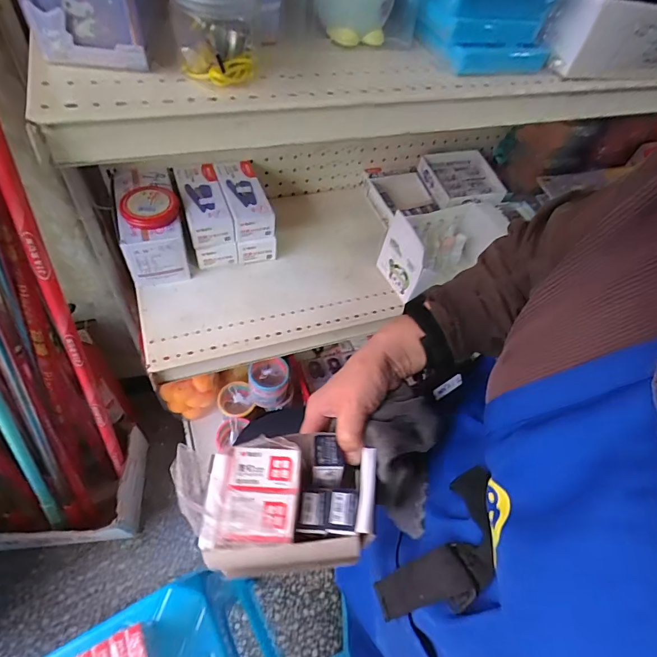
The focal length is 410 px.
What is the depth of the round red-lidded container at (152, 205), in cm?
55.4
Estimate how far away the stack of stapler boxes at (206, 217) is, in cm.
60.9
